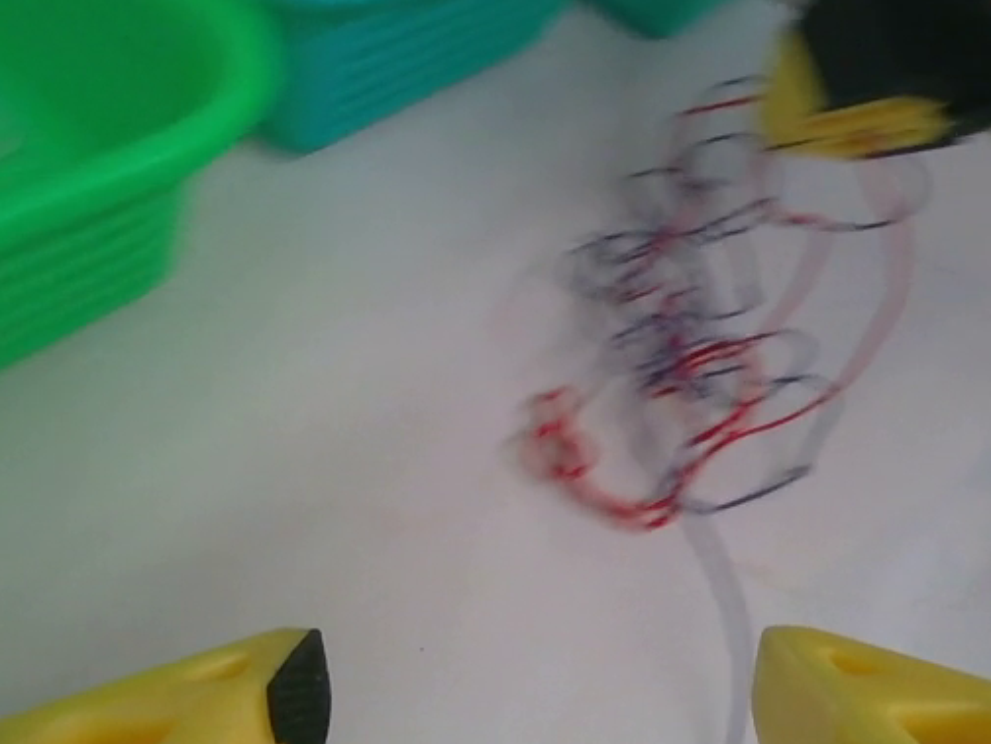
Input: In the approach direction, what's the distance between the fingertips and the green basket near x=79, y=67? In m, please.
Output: 0.253 m
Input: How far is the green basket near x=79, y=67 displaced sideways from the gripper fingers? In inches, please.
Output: Left 7.1 in
